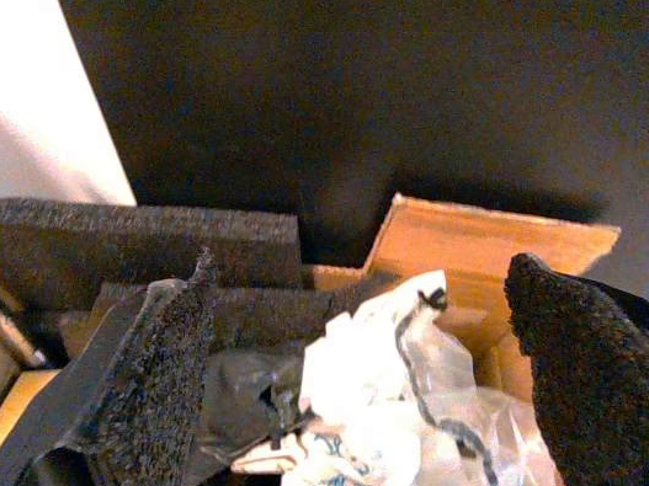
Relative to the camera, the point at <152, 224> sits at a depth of 305 millimeters.
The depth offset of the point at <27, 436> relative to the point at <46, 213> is -249 millimeters.
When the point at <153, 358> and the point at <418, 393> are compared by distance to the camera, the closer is the point at <153, 358>.
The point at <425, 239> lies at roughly 308 millimeters from the camera.
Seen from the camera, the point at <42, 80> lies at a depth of 398 millimeters.
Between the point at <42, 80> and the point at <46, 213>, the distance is 154 millimeters.
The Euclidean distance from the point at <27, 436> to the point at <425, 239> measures 267 millimeters.
